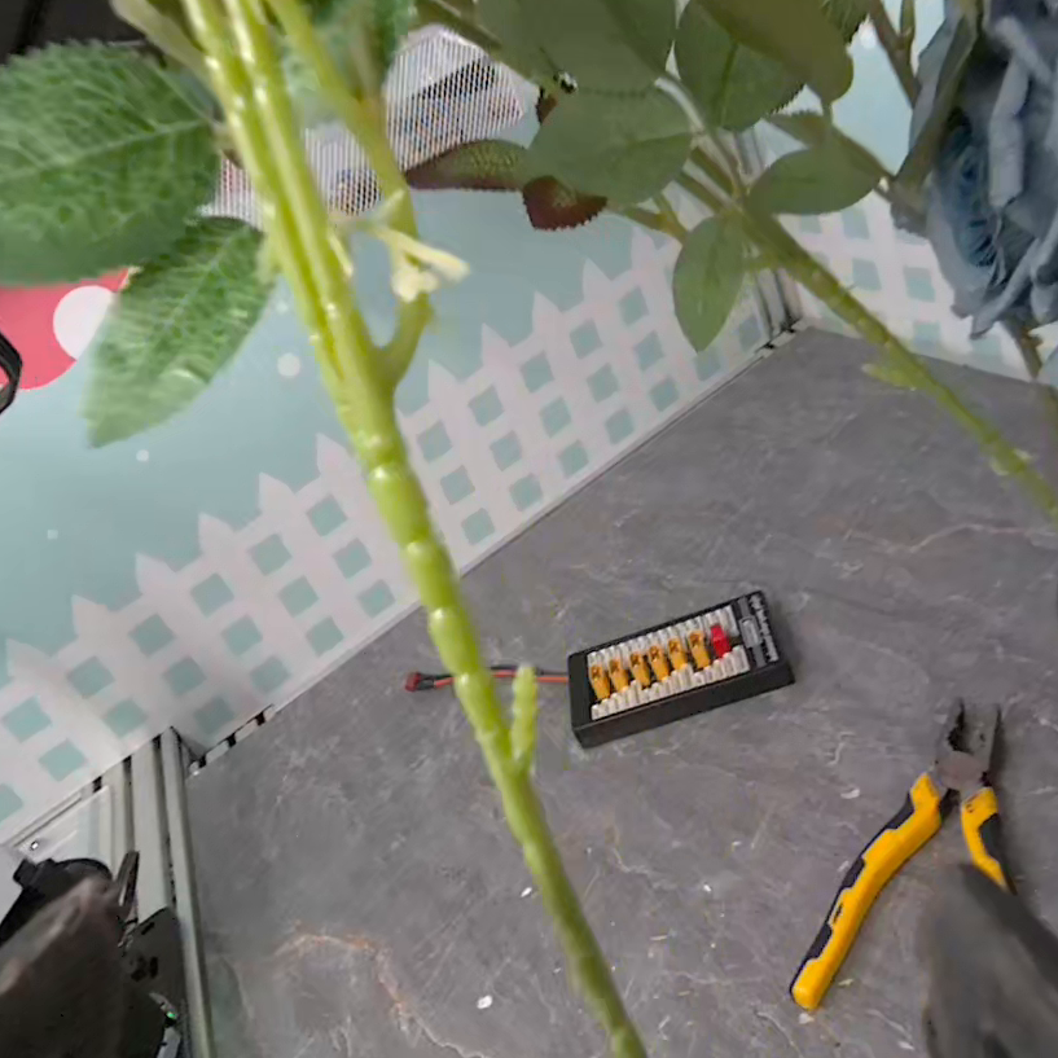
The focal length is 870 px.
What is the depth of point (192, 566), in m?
0.778
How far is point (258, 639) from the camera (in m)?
0.821
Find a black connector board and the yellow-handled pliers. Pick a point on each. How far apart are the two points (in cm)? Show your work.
Black connector board: at (698, 661), depth ≈ 57.0 cm
Yellow-handled pliers: at (949, 790), depth ≈ 43.4 cm
Offset across the image ≈ 10.0 cm
Depth offset = 57.0 − 43.4 = 13.6 cm
Distance = √(offset across the image² + depth offset²) = √(10.0² + 13.6²) = 16.9 cm
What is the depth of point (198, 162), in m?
0.120
